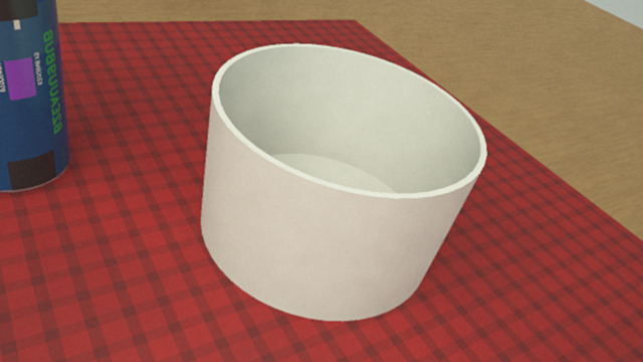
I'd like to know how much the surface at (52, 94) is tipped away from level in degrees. 90°.
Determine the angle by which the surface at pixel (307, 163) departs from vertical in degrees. 90°.
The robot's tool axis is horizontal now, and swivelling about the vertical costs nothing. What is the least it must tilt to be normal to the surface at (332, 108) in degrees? 1°.
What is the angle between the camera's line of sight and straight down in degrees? 53°.
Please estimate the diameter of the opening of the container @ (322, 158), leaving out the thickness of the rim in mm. 125 mm.
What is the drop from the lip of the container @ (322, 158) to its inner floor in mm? 73 mm.
